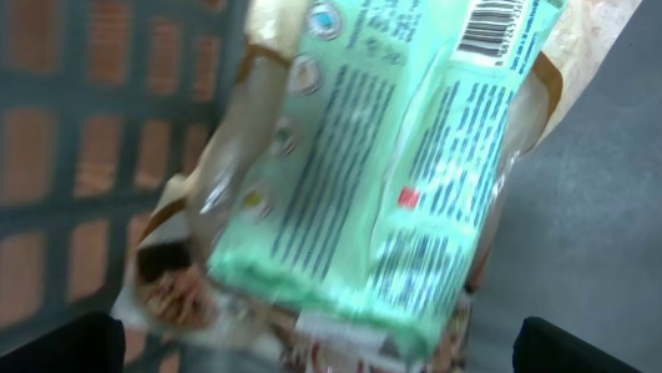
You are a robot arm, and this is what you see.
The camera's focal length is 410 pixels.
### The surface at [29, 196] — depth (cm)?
Its depth is about 11.3 cm.

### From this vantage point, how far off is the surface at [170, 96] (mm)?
Close to 153 mm.

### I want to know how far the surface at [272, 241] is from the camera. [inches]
It's about 4.7 in away.

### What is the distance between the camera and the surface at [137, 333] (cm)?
That's 16.3 cm.

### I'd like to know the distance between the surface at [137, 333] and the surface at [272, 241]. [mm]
It comes to 89 mm.

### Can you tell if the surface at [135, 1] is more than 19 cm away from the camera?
no

